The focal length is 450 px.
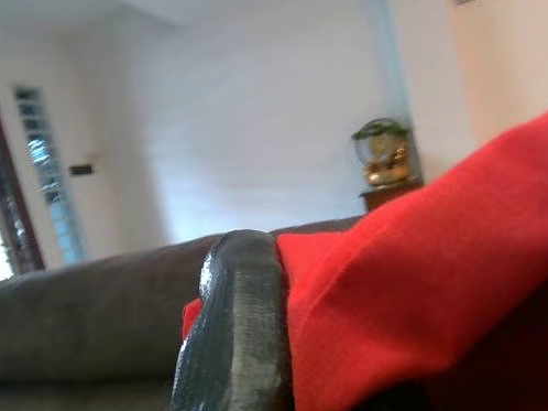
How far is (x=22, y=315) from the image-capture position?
797 millimetres

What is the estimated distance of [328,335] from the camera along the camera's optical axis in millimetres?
56

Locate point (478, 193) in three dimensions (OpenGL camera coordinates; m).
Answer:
(0.027, 0.002, -0.061)

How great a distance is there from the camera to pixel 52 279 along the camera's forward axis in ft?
2.651

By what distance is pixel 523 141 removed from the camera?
0.205ft

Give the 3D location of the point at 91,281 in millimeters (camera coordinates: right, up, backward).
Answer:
(-326, -136, -773)

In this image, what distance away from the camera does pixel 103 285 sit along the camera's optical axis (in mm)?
759

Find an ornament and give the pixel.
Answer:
(383, 153)

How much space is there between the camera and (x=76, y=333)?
0.758 metres

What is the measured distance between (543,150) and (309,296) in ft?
0.119

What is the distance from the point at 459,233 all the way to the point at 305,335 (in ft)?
0.078

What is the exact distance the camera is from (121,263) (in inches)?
30.44

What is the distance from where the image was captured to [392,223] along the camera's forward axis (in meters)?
0.062

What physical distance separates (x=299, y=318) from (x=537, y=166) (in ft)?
0.122
